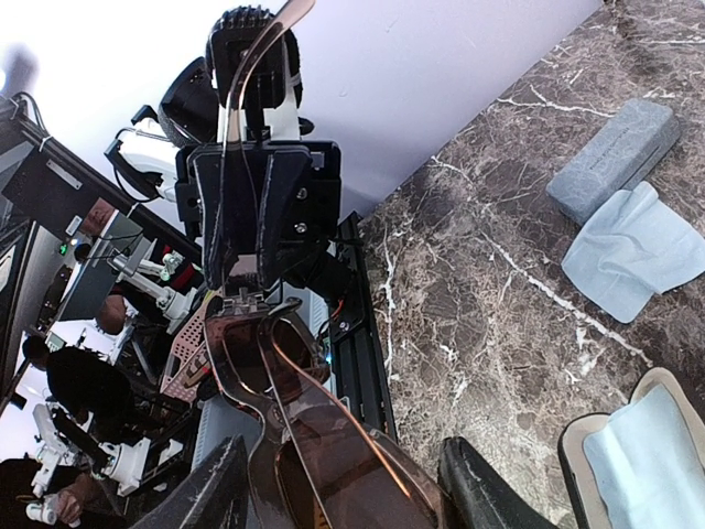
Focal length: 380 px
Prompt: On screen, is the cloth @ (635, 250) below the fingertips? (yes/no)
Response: no

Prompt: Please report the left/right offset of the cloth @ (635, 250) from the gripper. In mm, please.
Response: 243 mm to the right

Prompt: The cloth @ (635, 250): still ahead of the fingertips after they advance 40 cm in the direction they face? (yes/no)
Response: no

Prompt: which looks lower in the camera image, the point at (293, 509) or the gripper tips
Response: the point at (293, 509)

